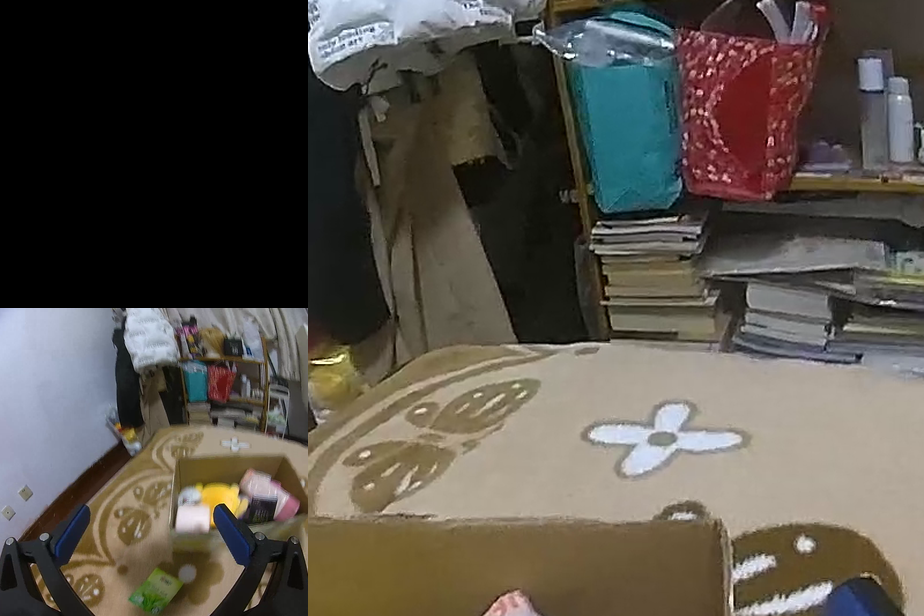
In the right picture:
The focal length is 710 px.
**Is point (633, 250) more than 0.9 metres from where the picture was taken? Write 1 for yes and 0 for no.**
1

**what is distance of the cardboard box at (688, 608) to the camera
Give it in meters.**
Measured from the camera, the cardboard box at (688, 608) is 0.265 metres away.

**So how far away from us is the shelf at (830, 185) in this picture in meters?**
The photo places the shelf at (830, 185) at a depth of 1.072 metres.

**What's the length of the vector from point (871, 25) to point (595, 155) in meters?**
The real-world distance between point (871, 25) and point (595, 155) is approximately 0.545 metres.

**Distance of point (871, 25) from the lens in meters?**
Looking through the camera, point (871, 25) is about 1.125 metres away.

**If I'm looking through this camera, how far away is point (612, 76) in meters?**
The distance between the lens and point (612, 76) is 1.047 metres.

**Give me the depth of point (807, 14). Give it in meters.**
The range from the camera to point (807, 14) is 0.928 metres.

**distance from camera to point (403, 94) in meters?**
The distance from the camera to point (403, 94) is 1.085 metres.

